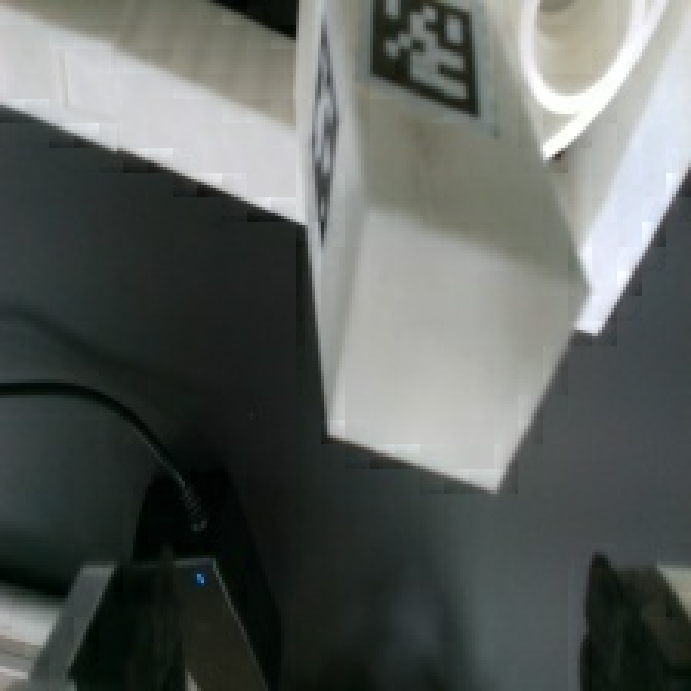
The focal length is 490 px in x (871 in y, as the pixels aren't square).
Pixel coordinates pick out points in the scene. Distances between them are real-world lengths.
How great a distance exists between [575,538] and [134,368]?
0.252 metres

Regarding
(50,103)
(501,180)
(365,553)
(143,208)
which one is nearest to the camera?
(501,180)

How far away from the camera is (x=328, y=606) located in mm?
341

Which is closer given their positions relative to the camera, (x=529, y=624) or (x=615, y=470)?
(x=615, y=470)

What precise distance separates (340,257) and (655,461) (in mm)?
237

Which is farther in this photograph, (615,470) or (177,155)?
(615,470)

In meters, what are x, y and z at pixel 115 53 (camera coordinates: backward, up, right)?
(-0.144, 0.047, -0.069)

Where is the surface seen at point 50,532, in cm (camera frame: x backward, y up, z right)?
(-31.8, -7.0, -19.5)

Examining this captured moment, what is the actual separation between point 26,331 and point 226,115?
156 mm

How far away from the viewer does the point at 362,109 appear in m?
0.079

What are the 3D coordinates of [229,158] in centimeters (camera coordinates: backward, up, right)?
(-15.6, 3.3, -3.9)

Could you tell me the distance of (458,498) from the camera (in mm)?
278

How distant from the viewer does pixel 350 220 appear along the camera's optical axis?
0.260 feet

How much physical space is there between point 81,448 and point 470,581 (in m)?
0.239

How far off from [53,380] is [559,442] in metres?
0.264

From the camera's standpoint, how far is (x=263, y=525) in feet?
0.993

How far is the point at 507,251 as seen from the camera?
73 mm

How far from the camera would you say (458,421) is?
0.296ft

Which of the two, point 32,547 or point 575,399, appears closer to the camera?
point 575,399

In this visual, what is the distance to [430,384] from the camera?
0.086 meters

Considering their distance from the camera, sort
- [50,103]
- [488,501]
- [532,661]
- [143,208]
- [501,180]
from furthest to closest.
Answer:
[532,661] → [488,501] → [143,208] → [50,103] → [501,180]

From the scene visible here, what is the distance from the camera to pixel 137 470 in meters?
0.284

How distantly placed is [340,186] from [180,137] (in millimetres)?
88
